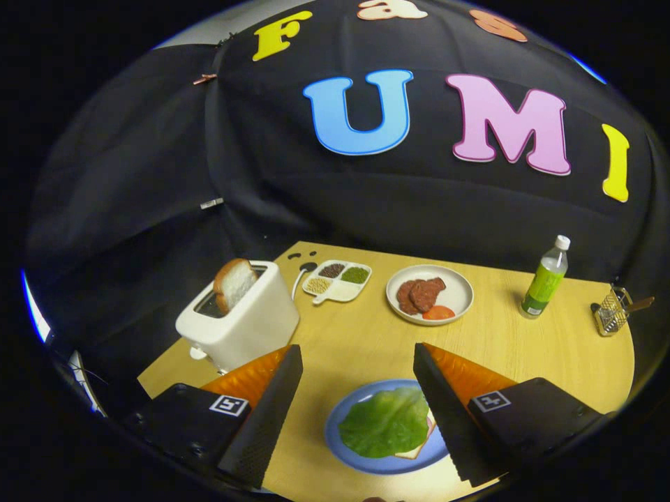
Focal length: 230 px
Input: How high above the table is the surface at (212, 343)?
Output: Its height is 166 mm.
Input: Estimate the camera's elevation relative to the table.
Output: It's 379 mm up.
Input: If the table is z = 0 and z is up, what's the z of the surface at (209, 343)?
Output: It's 167 mm up.
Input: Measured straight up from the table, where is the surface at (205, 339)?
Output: Its height is 170 mm.
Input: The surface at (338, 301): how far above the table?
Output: Its height is 0 mm.
